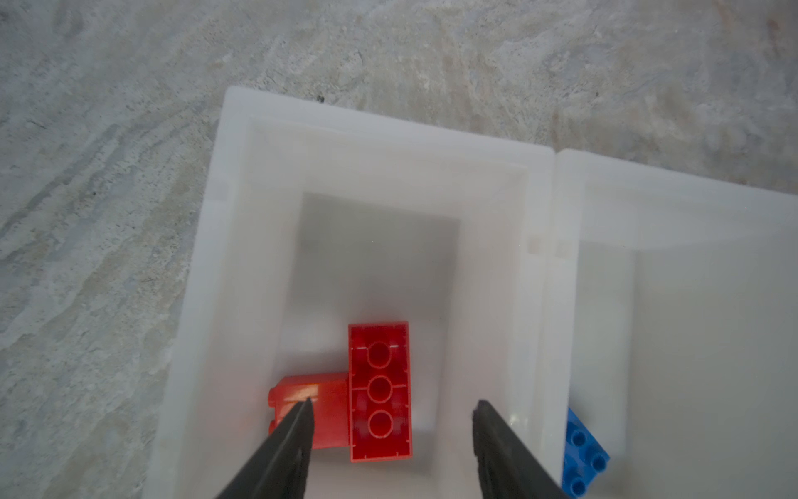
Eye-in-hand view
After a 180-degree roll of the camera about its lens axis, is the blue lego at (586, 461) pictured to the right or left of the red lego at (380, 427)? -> left
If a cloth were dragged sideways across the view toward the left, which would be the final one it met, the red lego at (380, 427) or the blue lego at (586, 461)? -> the red lego
